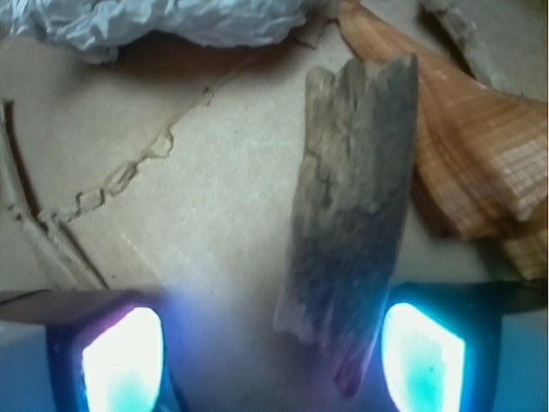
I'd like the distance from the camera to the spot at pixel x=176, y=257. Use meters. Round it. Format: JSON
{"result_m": 0.07}

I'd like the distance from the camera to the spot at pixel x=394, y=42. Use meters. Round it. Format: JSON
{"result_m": 0.06}

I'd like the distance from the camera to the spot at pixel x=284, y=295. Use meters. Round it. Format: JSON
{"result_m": 0.06}

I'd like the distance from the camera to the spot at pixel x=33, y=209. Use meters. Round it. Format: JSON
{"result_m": 0.07}

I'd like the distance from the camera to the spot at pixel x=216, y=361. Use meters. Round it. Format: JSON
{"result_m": 0.06}

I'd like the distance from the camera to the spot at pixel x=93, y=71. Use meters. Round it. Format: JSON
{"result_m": 0.07}

